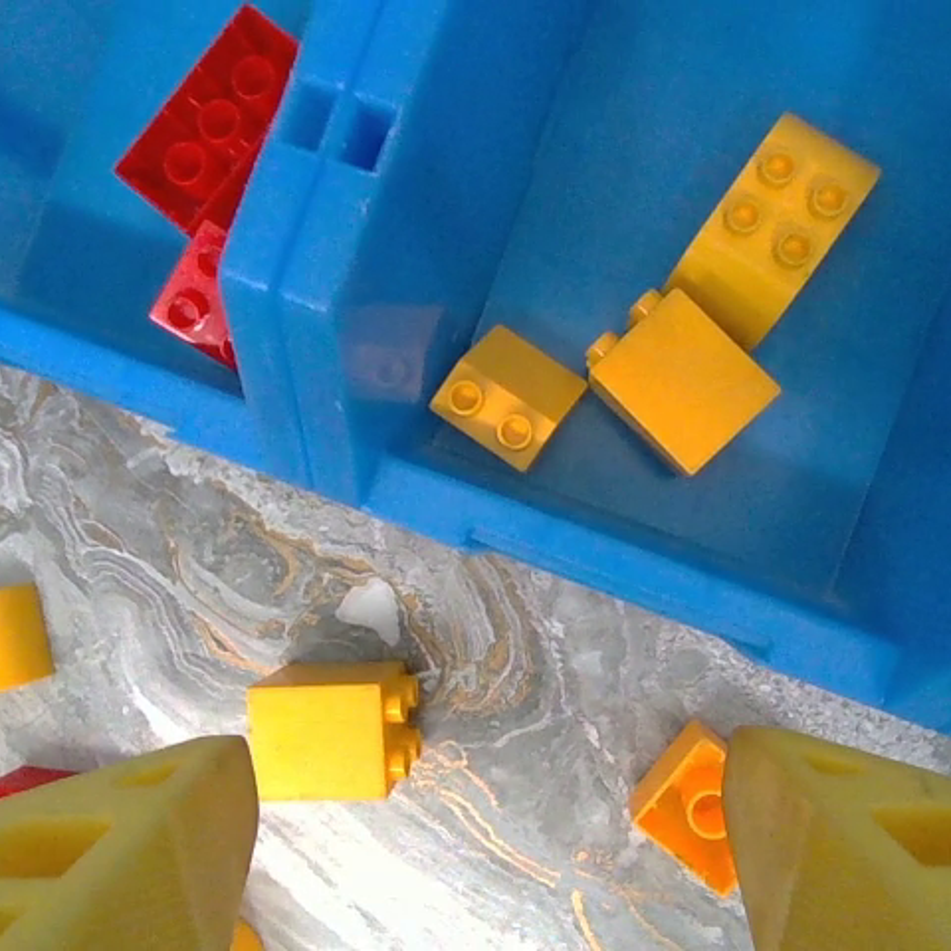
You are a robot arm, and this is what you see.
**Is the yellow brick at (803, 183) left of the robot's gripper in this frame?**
No.

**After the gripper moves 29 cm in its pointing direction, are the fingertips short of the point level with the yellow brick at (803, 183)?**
No.

